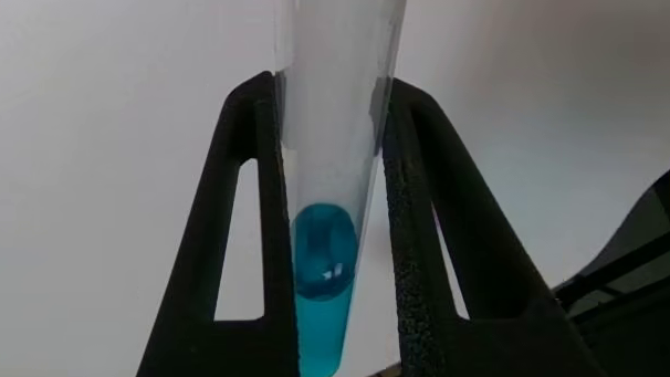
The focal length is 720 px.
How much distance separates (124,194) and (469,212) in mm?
191

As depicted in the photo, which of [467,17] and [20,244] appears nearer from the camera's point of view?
[467,17]

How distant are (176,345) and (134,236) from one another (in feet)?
0.664

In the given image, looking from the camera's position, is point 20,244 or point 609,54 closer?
point 609,54

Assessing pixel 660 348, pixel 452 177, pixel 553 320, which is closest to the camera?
pixel 553 320

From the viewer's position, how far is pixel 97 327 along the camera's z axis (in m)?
0.294

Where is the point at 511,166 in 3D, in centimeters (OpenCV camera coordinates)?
(6.2, -0.8, 26.1)

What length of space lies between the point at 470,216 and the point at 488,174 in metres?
0.164

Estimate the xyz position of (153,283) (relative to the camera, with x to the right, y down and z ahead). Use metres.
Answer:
(-0.073, 0.038, 0.284)

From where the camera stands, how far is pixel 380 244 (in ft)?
0.901

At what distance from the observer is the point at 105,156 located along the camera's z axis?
26.0cm

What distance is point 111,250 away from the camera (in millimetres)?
278

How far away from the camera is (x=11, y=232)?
0.900ft

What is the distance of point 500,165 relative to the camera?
0.261 m

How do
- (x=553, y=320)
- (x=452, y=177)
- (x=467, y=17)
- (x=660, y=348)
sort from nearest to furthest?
(x=553, y=320)
(x=452, y=177)
(x=467, y=17)
(x=660, y=348)

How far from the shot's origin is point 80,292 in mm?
287

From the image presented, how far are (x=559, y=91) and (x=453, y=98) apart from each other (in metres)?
0.036

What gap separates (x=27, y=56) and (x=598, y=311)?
0.774ft

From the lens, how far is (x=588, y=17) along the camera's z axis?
9.34 inches

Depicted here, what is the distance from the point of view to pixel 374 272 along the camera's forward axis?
0.281 metres

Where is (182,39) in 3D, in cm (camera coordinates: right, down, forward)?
(-5.3, -5.2, 24.0)

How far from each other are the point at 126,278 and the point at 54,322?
0.040 meters
